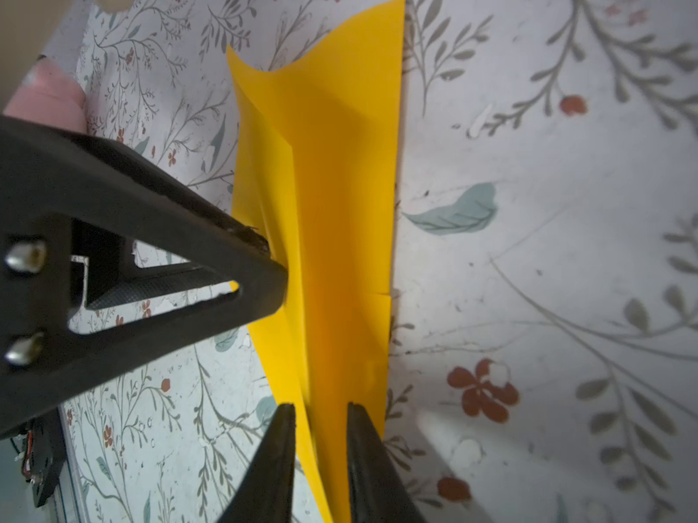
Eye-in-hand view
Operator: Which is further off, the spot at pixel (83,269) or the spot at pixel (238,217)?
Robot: The spot at pixel (238,217)
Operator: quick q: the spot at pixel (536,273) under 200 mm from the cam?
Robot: Yep
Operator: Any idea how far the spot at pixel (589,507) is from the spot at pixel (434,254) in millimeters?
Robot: Around 68 mm
